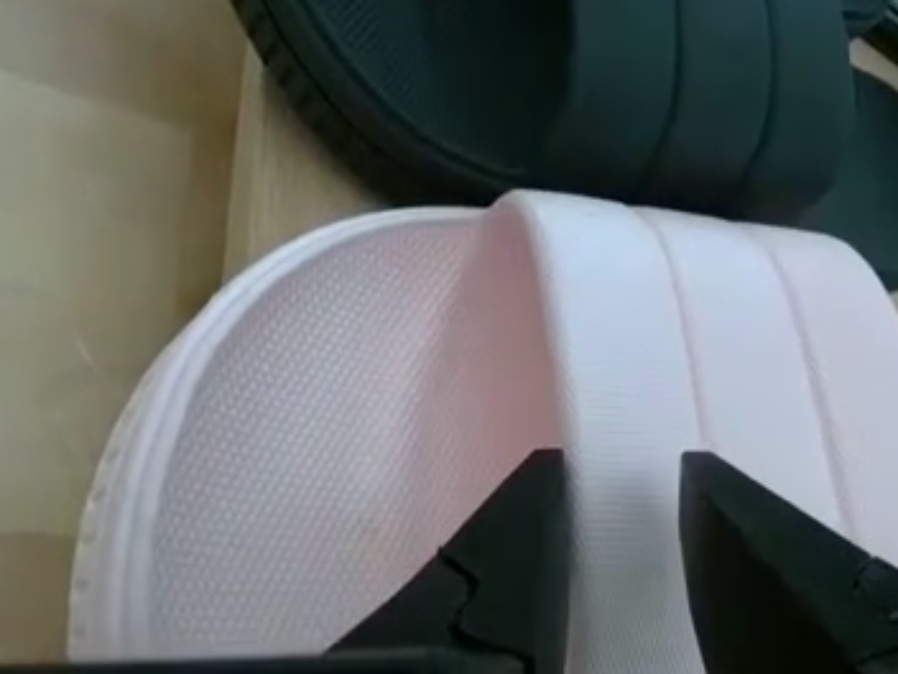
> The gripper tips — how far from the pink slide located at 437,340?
Around 0.04 m.
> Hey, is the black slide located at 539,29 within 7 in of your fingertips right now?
Yes.
